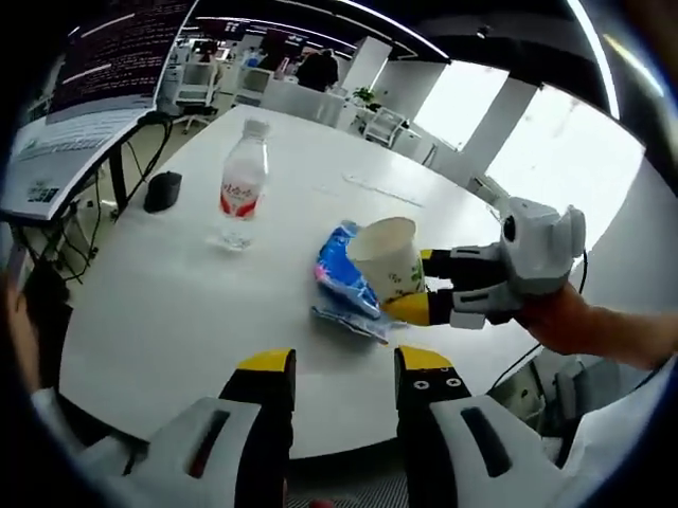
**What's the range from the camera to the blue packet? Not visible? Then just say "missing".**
It's roughly 30.8 cm from the lens.

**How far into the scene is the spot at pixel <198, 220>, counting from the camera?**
28.2 cm.

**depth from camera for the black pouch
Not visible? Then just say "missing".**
missing

